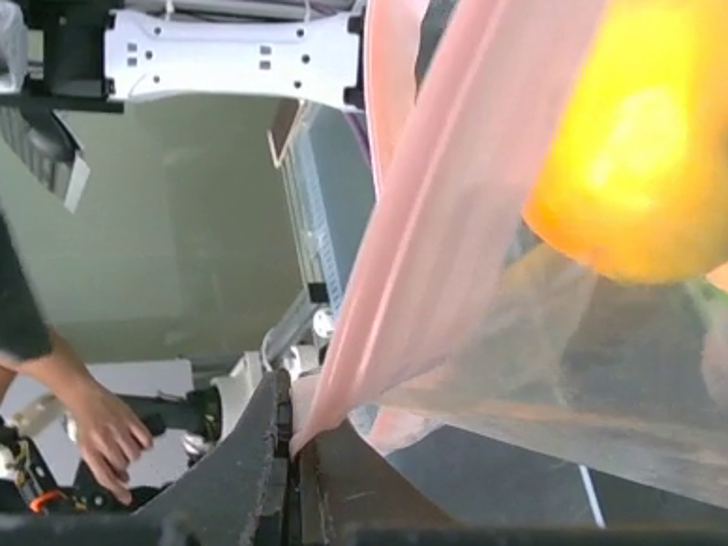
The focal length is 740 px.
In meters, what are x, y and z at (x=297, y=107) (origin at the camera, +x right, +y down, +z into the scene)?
(-0.097, -0.237, 1.037)

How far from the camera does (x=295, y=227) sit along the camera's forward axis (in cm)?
105.6

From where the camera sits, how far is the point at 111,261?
1843mm

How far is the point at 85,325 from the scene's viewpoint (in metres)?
2.074

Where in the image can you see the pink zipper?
(485, 160)

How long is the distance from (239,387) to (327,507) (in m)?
1.107

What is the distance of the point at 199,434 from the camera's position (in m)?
1.138

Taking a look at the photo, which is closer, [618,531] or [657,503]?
[618,531]

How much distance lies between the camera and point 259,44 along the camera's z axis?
1.655 ft

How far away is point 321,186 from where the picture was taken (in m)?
0.968

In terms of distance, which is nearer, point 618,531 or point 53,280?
point 618,531

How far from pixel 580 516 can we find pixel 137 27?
1.574 ft

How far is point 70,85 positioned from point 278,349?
2.005 feet

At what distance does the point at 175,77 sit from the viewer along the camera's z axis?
0.528 meters

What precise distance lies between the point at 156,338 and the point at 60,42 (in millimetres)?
1784

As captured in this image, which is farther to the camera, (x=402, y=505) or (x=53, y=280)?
(x=53, y=280)

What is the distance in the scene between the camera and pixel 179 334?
7.337 feet

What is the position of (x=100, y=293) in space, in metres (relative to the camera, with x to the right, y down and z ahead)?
(-0.725, 0.050, 1.946)
